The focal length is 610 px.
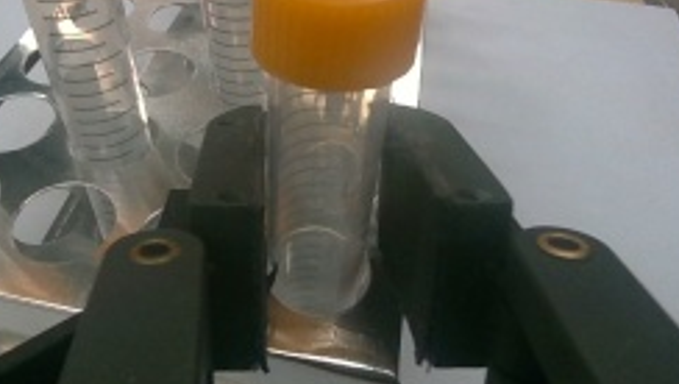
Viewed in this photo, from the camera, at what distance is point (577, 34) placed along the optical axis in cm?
31.1

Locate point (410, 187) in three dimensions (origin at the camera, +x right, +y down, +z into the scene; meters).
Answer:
(0.009, -0.001, 0.084)

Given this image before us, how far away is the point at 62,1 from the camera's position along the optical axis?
94 mm

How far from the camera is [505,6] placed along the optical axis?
0.324 metres

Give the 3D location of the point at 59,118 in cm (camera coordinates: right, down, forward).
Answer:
(-6.1, -1.6, 12.6)

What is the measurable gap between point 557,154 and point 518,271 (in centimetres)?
18.9

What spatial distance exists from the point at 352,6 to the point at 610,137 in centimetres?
23.0

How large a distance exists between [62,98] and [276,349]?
61mm

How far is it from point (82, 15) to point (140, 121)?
0.028 metres

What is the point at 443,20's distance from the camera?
31.0cm

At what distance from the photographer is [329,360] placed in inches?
3.85

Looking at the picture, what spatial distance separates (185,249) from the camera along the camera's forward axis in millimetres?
71

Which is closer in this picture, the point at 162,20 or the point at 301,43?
the point at 301,43

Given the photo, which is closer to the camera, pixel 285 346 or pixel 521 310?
pixel 521 310

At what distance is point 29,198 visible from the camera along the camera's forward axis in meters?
0.110

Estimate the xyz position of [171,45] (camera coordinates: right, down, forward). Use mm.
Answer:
(-43, -37, 148)

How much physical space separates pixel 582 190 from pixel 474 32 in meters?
0.107

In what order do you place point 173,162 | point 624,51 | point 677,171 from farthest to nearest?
point 624,51
point 677,171
point 173,162

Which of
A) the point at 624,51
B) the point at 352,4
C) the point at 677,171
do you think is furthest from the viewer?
the point at 624,51

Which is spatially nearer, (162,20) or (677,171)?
(162,20)

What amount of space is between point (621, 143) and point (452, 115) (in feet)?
0.226

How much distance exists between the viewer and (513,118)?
0.262 m

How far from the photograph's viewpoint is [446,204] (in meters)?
0.075
